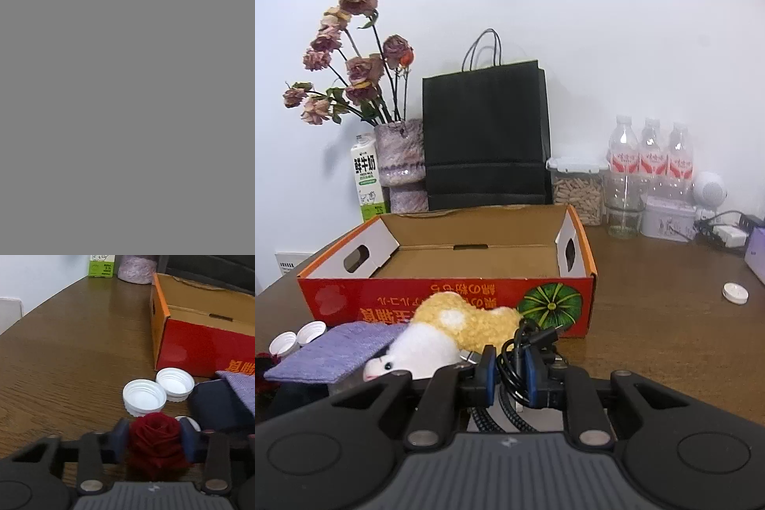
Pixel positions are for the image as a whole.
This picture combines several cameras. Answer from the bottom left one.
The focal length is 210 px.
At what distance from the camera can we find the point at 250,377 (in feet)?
0.716

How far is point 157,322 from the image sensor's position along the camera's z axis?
0.262 m

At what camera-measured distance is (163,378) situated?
0.728 feet

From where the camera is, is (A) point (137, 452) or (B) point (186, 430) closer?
(B) point (186, 430)

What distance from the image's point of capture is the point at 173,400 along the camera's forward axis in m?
0.216

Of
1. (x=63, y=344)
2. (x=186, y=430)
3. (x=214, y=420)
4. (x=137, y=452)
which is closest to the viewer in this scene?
(x=186, y=430)

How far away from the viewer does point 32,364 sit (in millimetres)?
245

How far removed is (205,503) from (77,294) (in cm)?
46.7

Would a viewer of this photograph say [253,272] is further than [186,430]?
Yes

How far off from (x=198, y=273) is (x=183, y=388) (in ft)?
1.364

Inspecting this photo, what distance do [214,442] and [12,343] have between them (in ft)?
0.945

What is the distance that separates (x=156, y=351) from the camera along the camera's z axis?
0.257 meters

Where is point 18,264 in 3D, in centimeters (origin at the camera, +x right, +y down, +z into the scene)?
(-45.4, -45.5, 67.7)

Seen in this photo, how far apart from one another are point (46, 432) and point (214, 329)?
19.5 centimetres

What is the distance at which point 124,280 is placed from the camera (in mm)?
550

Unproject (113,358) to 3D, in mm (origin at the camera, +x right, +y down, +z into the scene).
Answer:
(-18, -30, 270)

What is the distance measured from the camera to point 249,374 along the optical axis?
245mm
